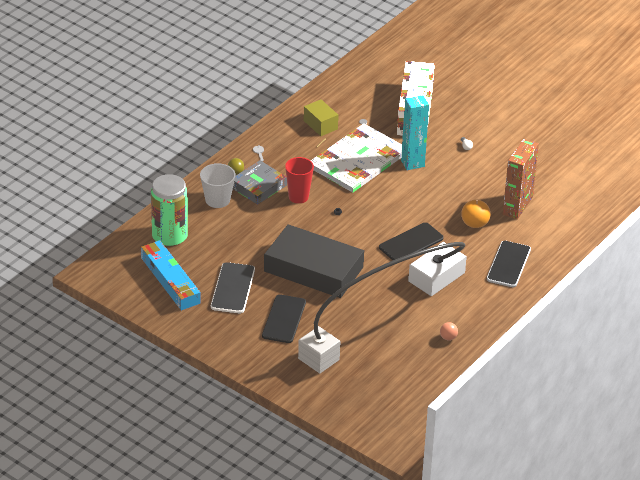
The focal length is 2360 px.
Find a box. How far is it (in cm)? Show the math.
Position in the image: (313, 260)
Edges: (270, 246), (357, 275)
Span in the image = √((357 − 270)² + (275 − 246)²) = 92 px
Real span ≈ 20.8 cm
Depth = focal length × real span / span in the image = 2360 × 20.8 / 92 = 533.6 cm
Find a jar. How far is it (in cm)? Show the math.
Position in the image: (169, 210)
Edges: (168, 174), (170, 245)
Span in the image = √((170 − 168)² + (245 − 174)²) = 71 px
Real span ≈ 16.7 cm
Depth = focal length × real span / span in the image = 2360 × 16.7 / 71 = 555.1 cm
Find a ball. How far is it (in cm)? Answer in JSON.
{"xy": [448, 331], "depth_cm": 517.6}
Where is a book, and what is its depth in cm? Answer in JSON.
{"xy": [357, 157], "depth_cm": 565.2}
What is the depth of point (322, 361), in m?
5.093
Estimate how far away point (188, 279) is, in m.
5.278
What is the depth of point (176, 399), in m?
6.362
